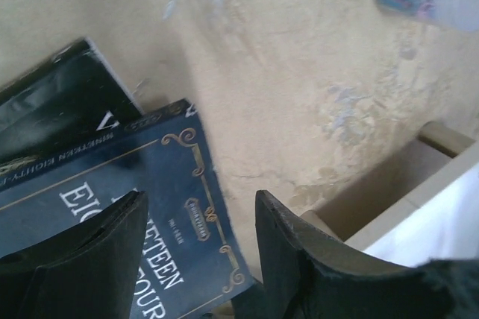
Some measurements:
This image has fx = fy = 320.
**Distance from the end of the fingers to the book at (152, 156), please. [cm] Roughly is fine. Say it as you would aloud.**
three centimetres

